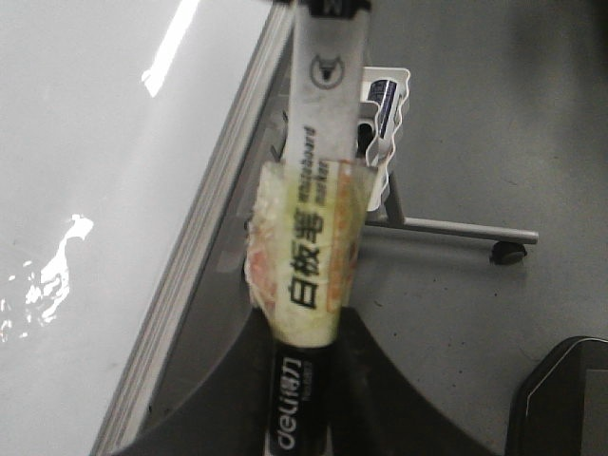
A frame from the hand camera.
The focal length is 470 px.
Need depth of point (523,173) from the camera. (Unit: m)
about 1.162 m

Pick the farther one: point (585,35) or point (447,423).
point (585,35)

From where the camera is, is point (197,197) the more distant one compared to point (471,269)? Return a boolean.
false

